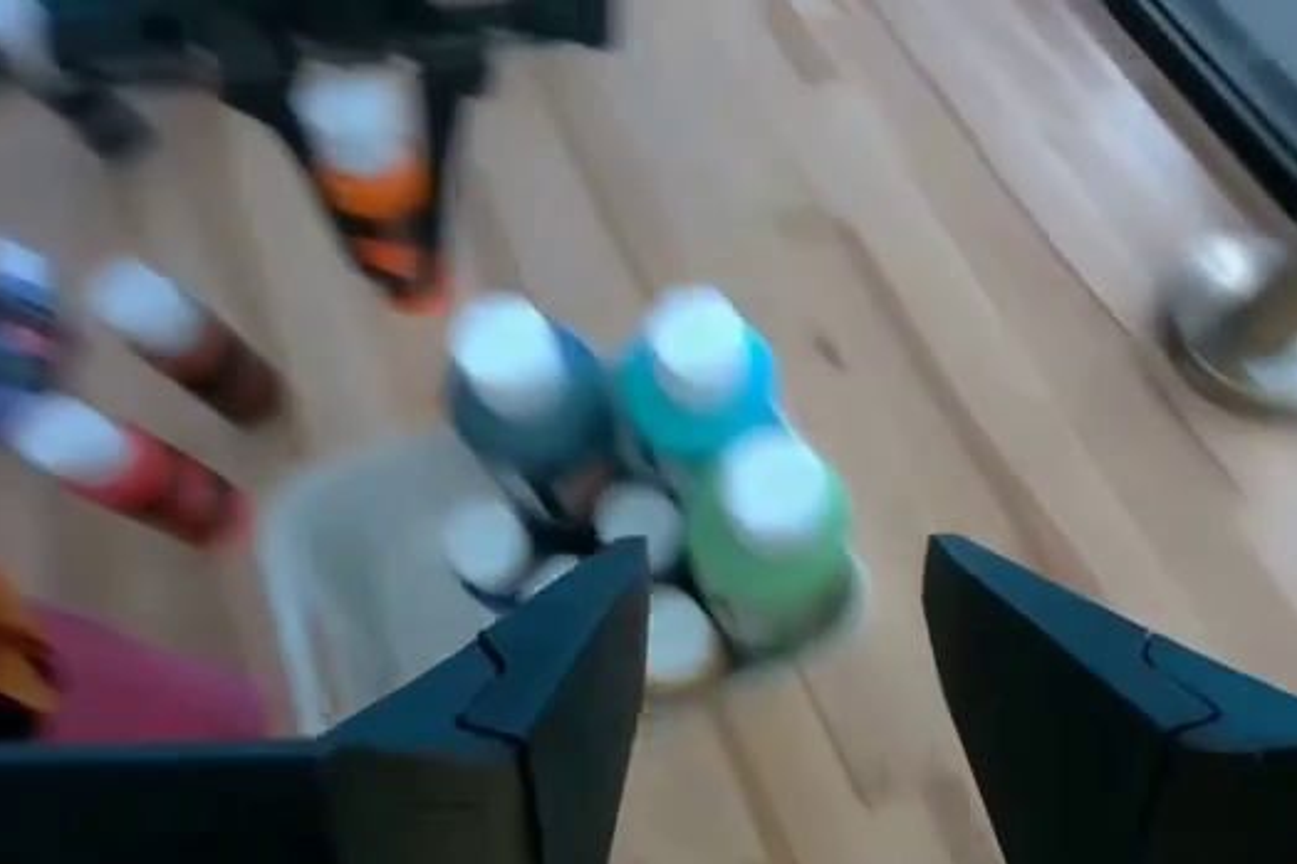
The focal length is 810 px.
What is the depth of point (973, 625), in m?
0.091
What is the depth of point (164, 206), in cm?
44.9
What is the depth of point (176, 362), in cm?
33.4
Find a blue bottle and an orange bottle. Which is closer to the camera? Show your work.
Blue bottle: pixel (525, 375), depth ≈ 22.5 cm
Orange bottle: pixel (355, 102), depth ≈ 26.7 cm
Comparison: 22.5 < 26.7
Answer: blue bottle
